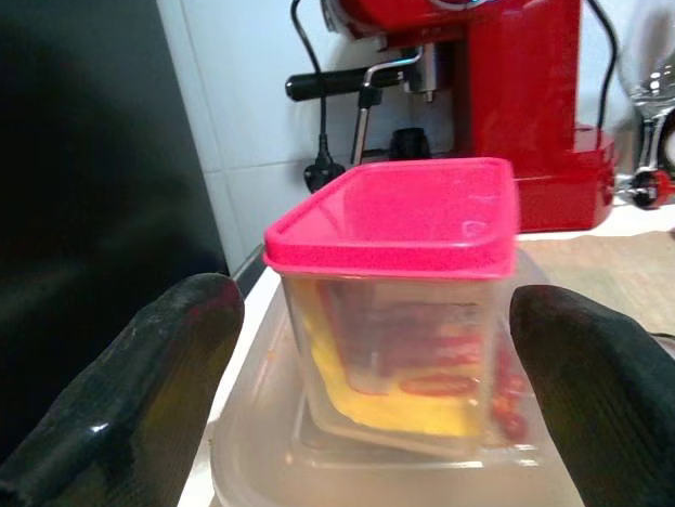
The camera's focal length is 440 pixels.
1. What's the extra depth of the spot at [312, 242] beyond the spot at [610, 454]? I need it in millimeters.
about 66 millimeters
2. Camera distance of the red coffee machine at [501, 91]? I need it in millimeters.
about 360 millimeters
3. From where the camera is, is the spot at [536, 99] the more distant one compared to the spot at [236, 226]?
no
